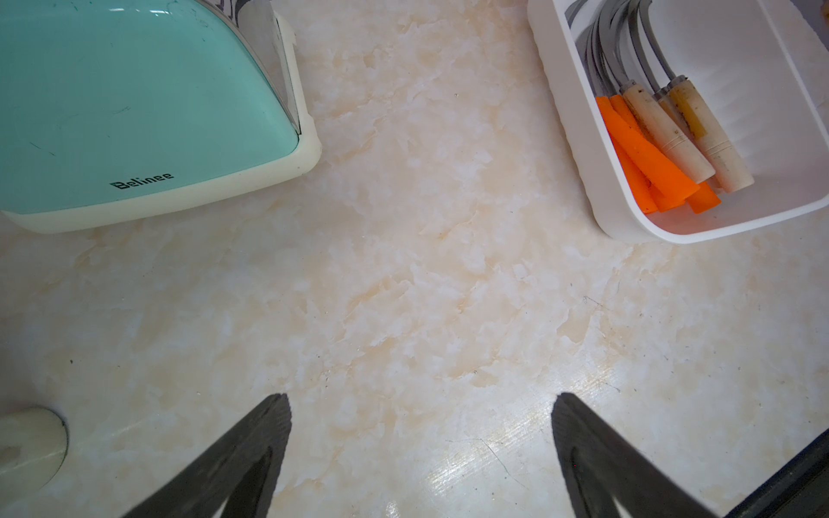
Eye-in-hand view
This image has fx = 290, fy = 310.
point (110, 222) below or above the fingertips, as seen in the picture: above
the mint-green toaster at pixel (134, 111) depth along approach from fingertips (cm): 13.6
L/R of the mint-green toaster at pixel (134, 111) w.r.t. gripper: left
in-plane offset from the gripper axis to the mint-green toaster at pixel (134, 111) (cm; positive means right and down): [-17.8, -7.7]
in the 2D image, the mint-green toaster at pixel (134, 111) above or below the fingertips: above
